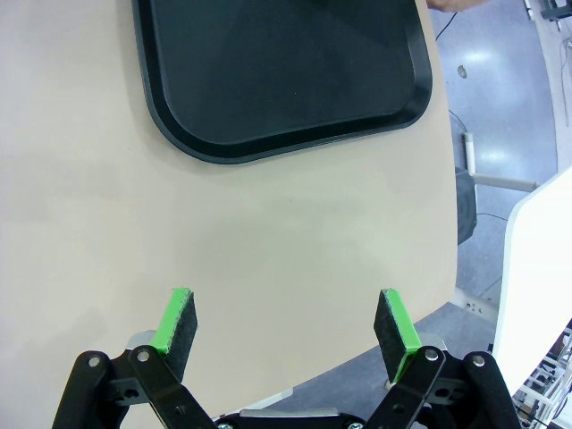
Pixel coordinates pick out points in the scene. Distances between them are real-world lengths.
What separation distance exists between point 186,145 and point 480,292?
210.0cm

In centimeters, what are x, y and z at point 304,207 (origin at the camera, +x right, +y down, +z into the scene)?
(1.5, -1.2, 27.1)

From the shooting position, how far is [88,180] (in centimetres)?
19.9

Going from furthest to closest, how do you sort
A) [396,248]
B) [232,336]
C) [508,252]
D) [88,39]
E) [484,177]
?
1. [484,177]
2. [508,252]
3. [396,248]
4. [232,336]
5. [88,39]

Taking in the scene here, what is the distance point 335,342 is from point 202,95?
0.861ft

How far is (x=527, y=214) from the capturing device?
18.62 inches

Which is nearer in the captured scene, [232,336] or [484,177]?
[232,336]

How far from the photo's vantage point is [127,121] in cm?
20.3

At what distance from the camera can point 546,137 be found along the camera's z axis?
1899 millimetres

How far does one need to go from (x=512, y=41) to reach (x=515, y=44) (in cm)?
3.9

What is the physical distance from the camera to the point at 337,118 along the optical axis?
26.3 cm

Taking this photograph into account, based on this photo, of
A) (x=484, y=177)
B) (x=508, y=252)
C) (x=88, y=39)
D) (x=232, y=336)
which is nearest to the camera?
(x=88, y=39)

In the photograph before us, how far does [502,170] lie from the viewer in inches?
65.23

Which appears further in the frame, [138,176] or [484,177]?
[484,177]

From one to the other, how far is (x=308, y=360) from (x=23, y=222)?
0.286 metres

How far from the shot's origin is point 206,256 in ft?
0.805

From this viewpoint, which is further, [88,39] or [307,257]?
[307,257]

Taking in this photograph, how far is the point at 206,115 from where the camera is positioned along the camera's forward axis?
0.220 meters

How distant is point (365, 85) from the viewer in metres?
0.268

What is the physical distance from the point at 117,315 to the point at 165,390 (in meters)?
0.184

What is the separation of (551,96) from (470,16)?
1273mm

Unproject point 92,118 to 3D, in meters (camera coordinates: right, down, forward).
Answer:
(-0.137, -0.074, 0.192)

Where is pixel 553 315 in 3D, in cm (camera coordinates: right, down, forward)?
(76.8, 26.7, 67.2)
